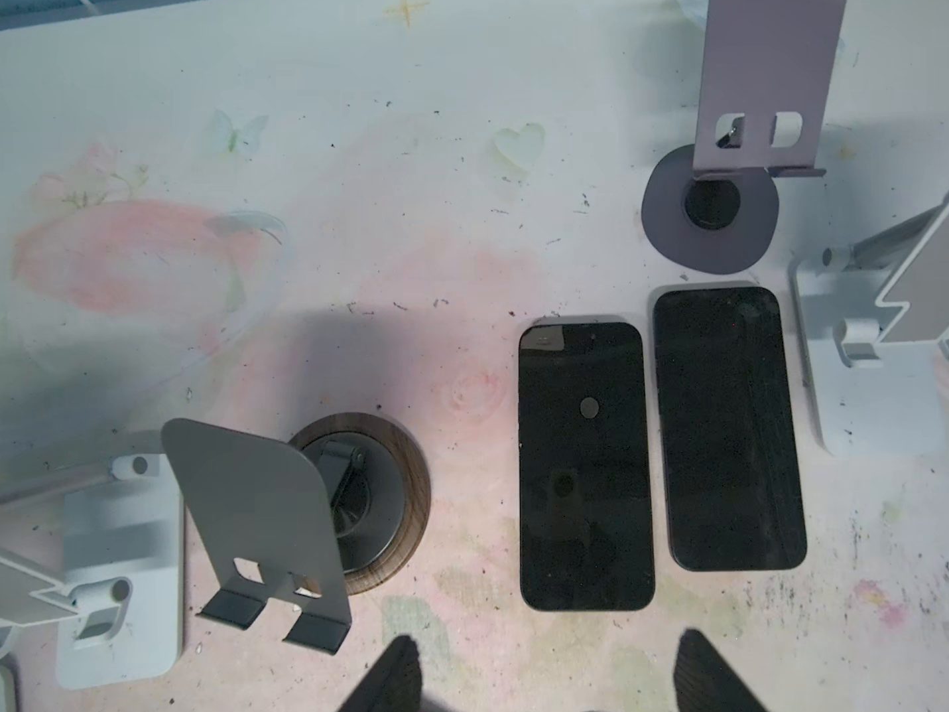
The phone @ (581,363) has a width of 7 centimeters.
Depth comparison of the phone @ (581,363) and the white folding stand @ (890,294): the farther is the phone.
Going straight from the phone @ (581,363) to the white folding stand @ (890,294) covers 15 centimeters.
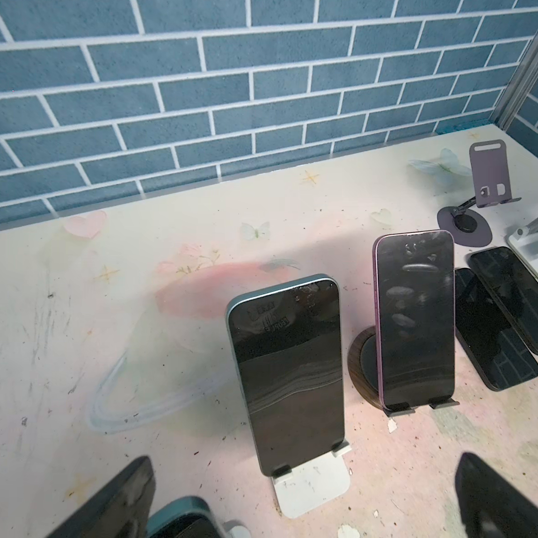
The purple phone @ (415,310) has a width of 7 centimeters.
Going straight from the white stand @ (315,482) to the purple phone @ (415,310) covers 16 centimeters.
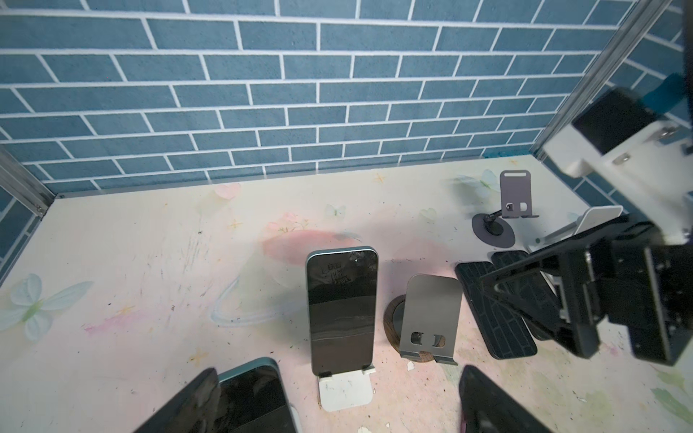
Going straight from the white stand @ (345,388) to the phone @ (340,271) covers 16 centimeters.
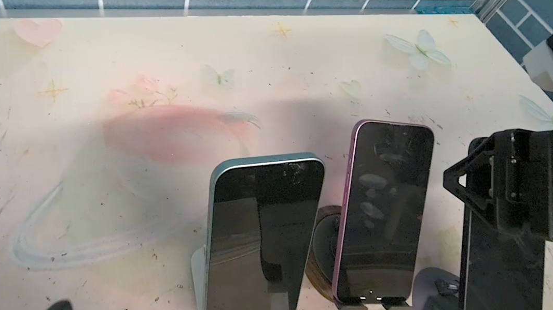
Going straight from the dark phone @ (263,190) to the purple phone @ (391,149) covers 13 centimeters.
